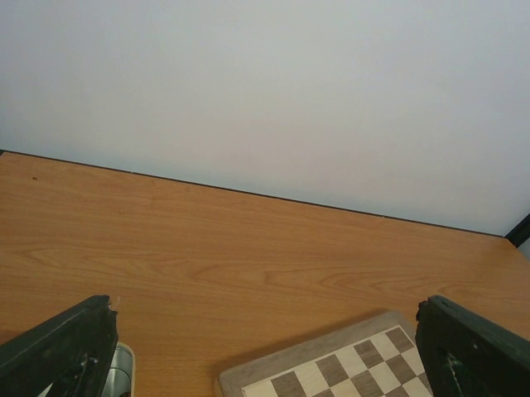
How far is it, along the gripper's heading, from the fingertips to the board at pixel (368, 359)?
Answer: About 20.3 cm, forward only.
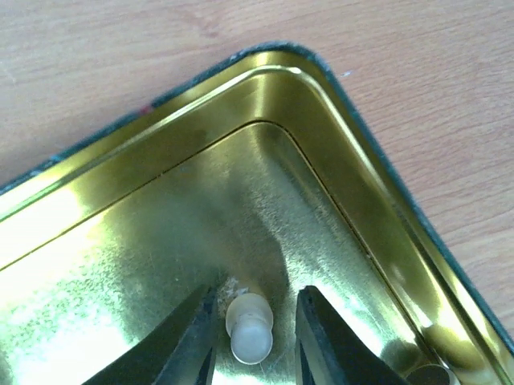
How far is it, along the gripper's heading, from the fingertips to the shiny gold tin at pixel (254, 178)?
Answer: About 3.4 cm, forward only.
